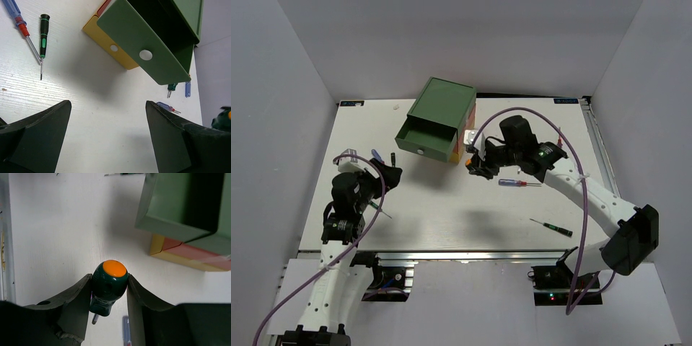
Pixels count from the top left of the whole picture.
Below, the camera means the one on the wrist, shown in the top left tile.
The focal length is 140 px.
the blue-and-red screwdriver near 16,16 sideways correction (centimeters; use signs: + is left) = 18.7
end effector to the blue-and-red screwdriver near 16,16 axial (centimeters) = 20.2
